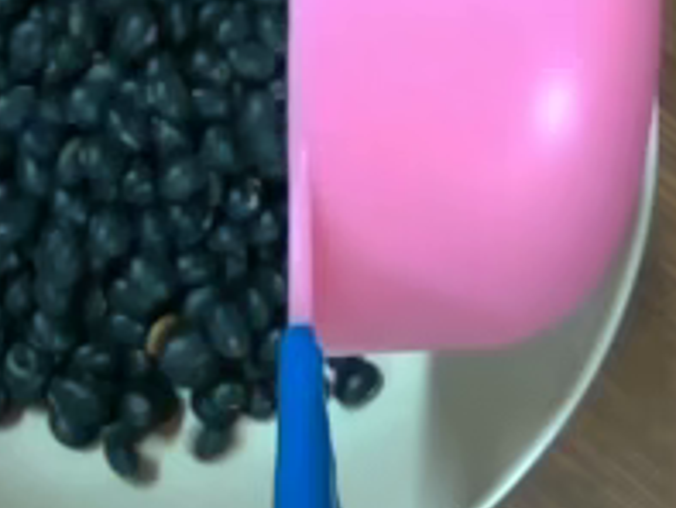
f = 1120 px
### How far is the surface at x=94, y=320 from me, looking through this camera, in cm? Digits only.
22.3

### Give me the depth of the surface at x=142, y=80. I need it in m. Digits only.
0.215

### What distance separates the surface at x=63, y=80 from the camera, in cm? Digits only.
21.2

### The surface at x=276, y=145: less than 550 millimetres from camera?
Yes

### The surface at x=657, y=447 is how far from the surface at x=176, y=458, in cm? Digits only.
13.8

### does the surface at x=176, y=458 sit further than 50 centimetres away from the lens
No

